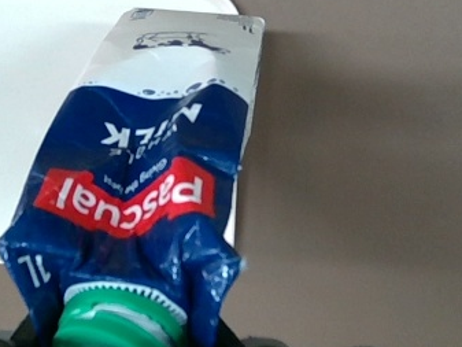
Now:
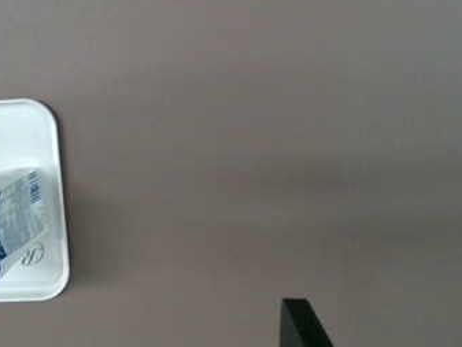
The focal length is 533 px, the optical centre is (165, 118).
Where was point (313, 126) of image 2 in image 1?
out of view
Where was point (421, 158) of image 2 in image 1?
out of view
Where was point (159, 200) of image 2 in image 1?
[393, 165]
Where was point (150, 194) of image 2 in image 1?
[379, 153]
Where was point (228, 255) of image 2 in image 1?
out of view
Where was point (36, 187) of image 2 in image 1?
hidden
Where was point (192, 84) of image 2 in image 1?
out of view
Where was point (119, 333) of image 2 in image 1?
[295, 343]
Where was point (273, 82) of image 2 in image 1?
out of view
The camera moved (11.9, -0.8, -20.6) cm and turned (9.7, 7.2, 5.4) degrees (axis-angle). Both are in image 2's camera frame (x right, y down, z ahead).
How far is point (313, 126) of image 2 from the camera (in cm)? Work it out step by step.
In image 1: out of view, so can't triangulate
Depth ≈ 55.1 cm
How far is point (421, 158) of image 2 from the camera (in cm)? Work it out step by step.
In image 1: out of view, so can't triangulate
Depth ≈ 54.7 cm
